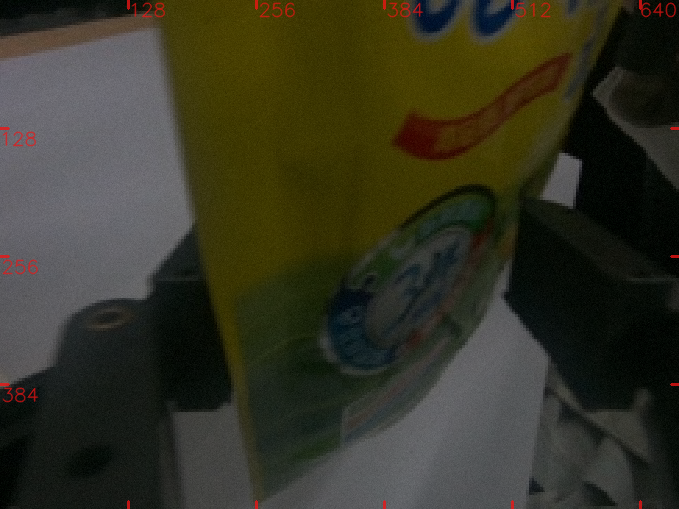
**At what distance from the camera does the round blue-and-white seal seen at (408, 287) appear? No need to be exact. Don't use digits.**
three inches

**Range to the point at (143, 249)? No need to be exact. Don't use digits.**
eleven inches

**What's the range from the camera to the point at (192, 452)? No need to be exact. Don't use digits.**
seven inches

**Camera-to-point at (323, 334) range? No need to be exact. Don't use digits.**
three inches

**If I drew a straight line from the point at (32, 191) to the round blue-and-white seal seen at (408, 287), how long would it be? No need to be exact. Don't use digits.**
twelve inches

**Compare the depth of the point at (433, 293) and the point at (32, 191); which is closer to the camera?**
the point at (433, 293)

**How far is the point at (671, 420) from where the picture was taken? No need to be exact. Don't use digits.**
three inches

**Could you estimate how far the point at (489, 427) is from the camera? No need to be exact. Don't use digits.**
nine inches

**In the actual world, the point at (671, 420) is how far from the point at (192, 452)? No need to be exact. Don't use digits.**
seven inches

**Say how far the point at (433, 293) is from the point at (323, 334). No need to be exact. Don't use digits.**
one inch

